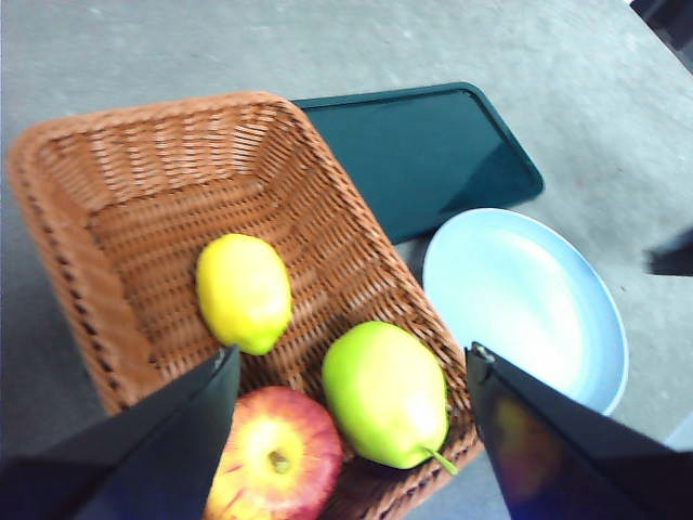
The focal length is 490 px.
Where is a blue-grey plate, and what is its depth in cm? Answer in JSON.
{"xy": [511, 287], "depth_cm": 45.6}
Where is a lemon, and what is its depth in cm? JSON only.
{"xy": [244, 287], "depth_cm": 28.7}
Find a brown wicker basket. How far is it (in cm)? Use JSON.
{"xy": [123, 190], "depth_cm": 34.3}
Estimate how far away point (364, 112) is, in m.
0.493
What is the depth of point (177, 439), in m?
0.077
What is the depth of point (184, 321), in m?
0.319
